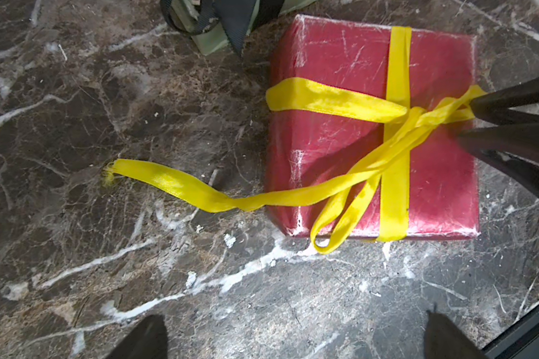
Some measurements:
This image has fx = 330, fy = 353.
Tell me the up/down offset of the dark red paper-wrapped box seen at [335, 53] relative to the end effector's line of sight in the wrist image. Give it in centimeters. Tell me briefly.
Estimate: 4.5 cm up.

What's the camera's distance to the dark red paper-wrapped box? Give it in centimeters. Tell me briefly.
20.7 cm from the camera.

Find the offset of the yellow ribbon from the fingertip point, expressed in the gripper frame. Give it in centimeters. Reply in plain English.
7.2 cm to the right, 1.1 cm up and 12.4 cm forward in the hand's frame.

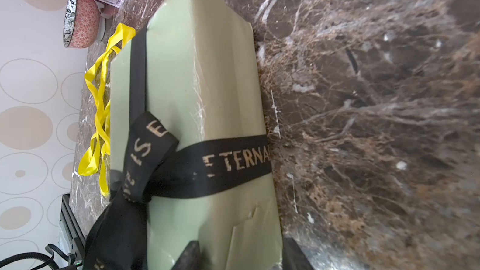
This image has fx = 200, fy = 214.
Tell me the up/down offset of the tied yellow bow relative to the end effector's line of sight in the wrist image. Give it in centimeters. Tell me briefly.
Estimate: 7.4 cm up.

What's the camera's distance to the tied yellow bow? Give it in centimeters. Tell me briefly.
32.3 cm from the camera.

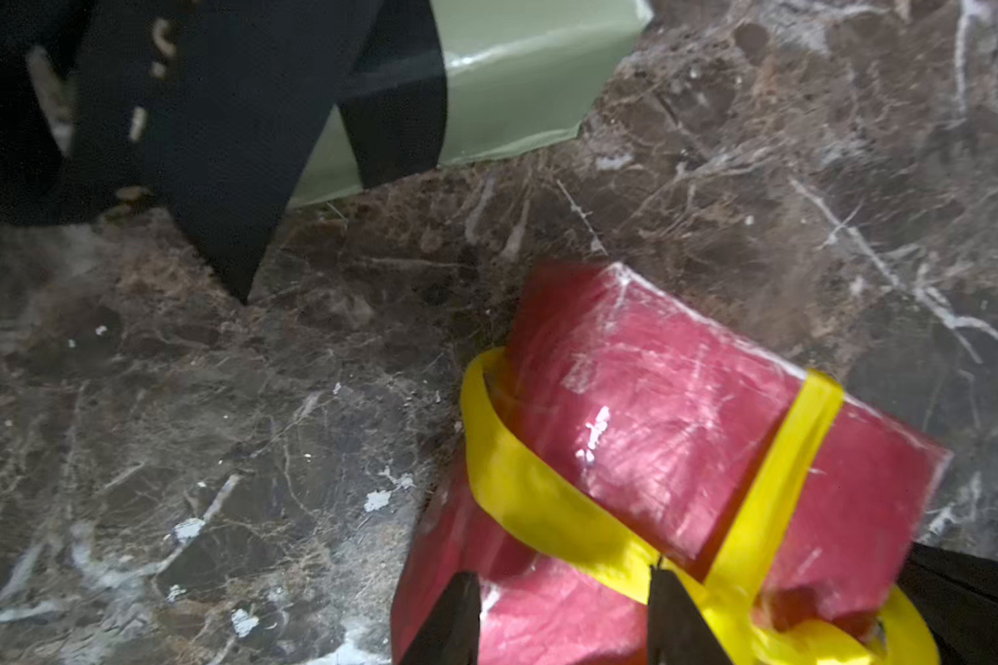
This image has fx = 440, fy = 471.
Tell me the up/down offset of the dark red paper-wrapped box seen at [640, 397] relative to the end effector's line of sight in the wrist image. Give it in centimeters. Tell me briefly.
Estimate: 2.6 cm up.

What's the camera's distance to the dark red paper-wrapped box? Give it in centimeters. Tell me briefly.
11.3 cm from the camera.

